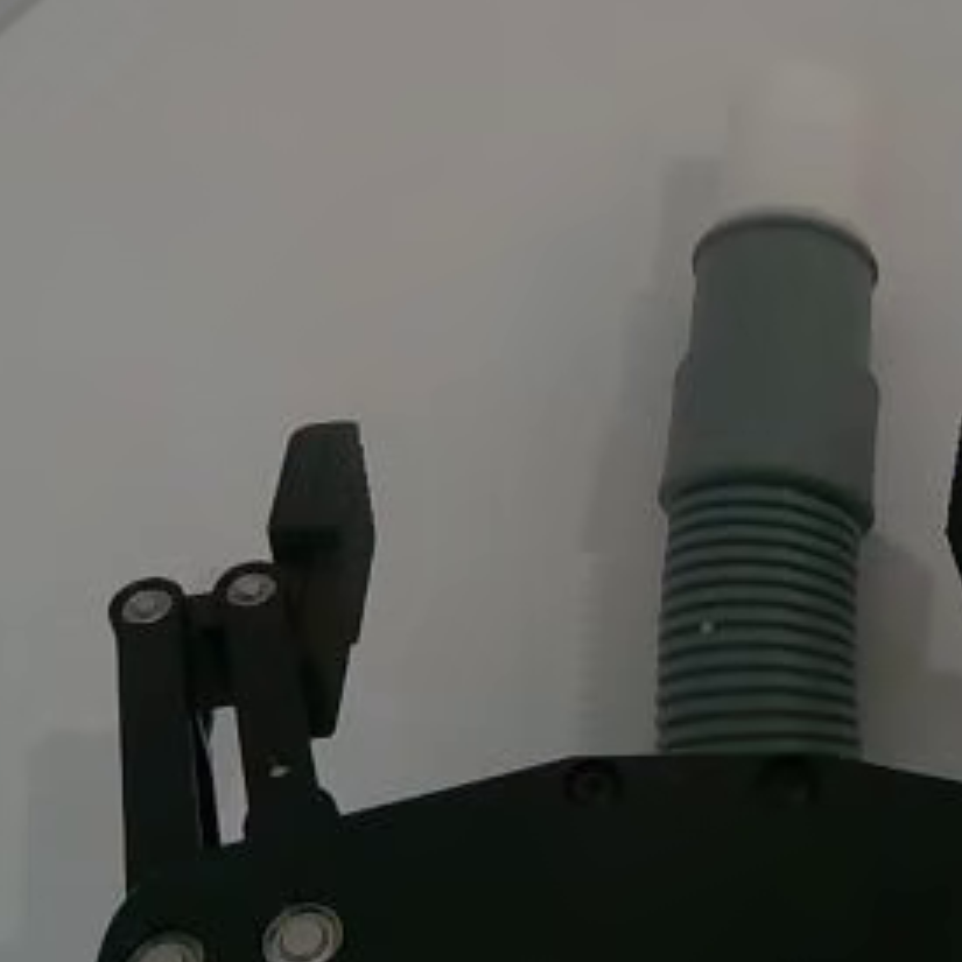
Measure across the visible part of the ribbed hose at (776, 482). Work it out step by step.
True size ≈ 2.5 cm
Endpoints: (663, 478), (873, 487)
Apparent size = sqrt((873 - 663)^2 + (487 - 478)^2) = 210 px
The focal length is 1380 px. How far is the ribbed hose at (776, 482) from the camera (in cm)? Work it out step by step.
Distance from the camera = focal length * true size / apparent size = 1380 * 2.5 / 210 = 16.4 cm
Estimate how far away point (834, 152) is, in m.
0.192
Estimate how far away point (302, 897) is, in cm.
9.8
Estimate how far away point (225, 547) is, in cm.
19.4
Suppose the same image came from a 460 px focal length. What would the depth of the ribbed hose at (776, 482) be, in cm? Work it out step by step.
Distance from the camera = focal length * true size / apparent size = 460 * 2.5 / 210 = 5.5 cm
